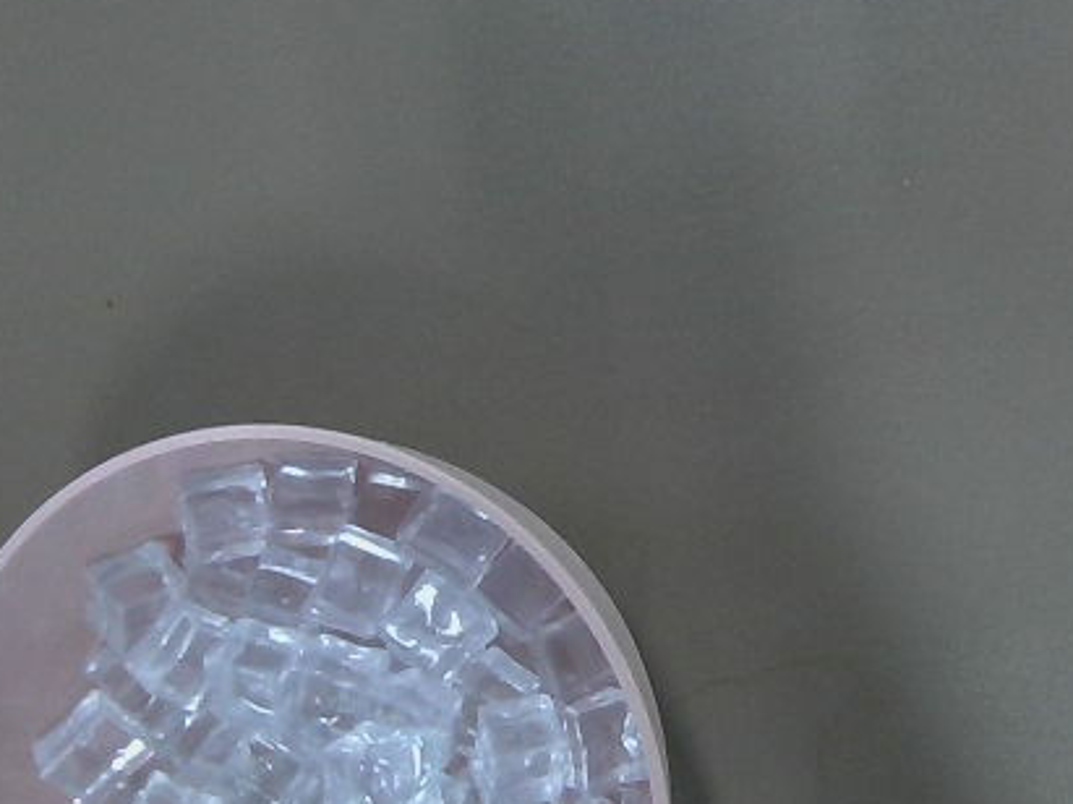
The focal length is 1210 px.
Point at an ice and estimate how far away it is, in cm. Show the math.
Location: (97, 750)
Edge pixels: (57, 786), (126, 718)
Span in the image = sqrt((126 - 57)^2 + (786 - 718)^2) = 97 px
True span ≈ 2.7 cm
Distance from the camera = focal length * true span / span in the image = 1210 * 2.7 / 97 = 33.7 cm
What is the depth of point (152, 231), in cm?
40.0
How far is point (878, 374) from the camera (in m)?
0.36
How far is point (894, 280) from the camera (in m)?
0.36
